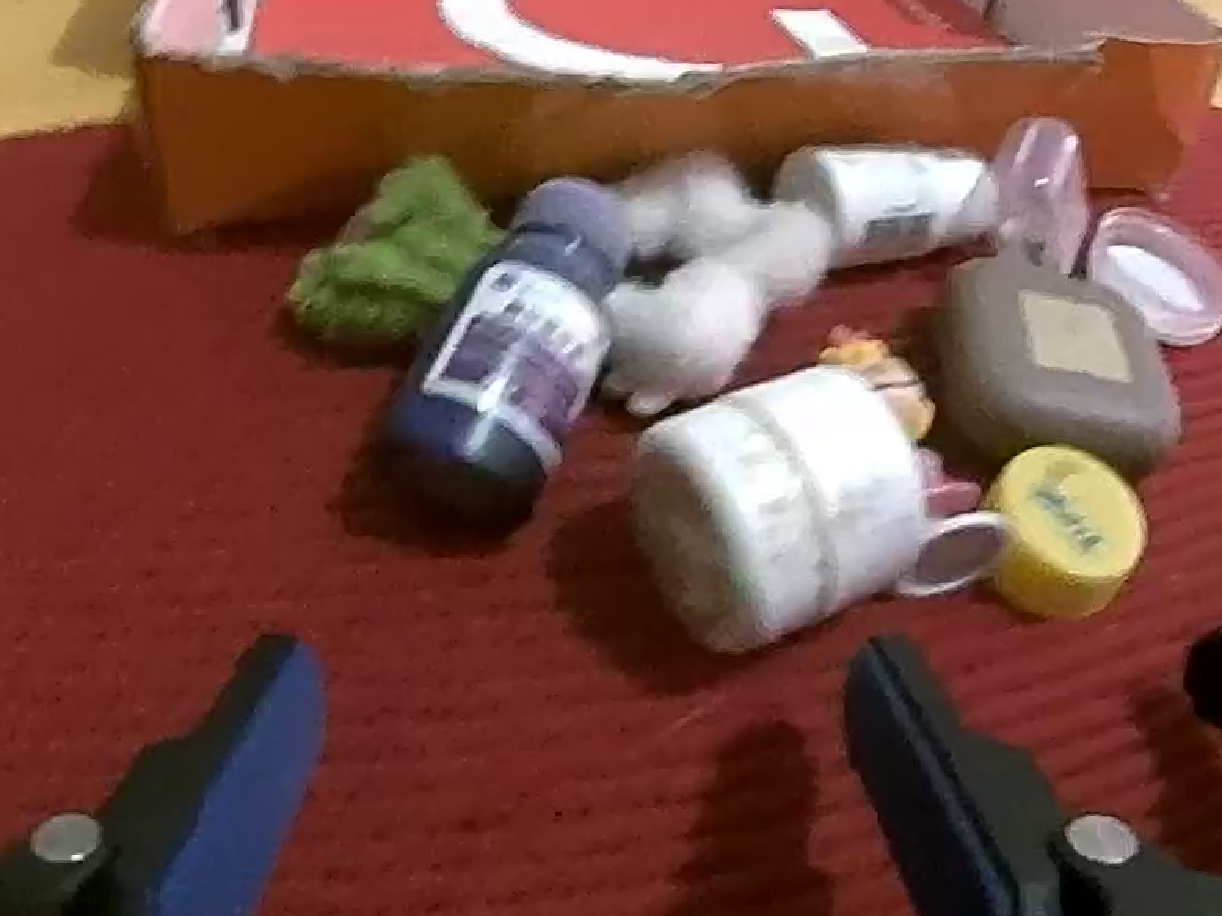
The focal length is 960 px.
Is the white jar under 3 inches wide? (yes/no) Yes.
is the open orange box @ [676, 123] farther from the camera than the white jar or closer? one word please Farther.
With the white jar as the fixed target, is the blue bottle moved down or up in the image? Down.
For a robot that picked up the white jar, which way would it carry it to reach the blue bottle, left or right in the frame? Left.
